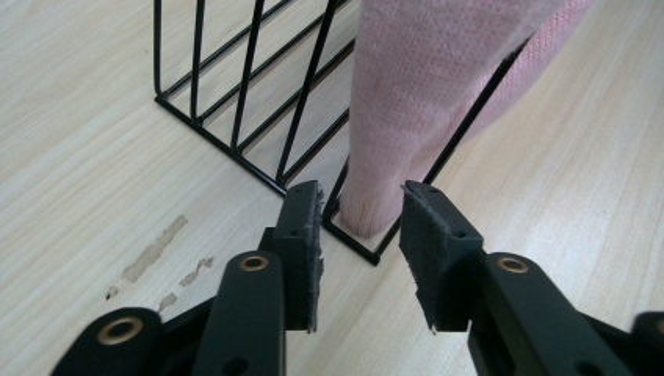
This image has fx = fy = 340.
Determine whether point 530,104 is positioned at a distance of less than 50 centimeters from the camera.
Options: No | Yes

Yes

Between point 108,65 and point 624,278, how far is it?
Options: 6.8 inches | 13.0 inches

13.0 inches

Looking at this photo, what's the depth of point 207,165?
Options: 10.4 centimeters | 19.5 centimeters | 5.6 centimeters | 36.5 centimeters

19.5 centimeters

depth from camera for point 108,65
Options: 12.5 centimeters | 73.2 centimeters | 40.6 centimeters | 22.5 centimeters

22.5 centimeters

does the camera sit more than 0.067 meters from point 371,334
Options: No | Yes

Yes

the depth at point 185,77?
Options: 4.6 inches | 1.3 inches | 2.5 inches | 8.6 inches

8.6 inches

